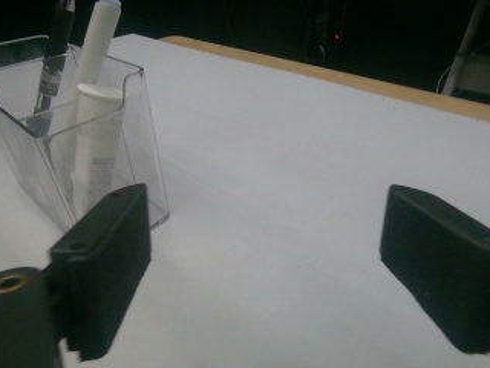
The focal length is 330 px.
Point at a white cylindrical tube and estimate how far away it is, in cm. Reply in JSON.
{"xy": [100, 98], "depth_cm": 19.2}
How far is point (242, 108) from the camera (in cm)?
36.7
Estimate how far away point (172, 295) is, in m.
0.180
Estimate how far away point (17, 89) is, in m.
0.216
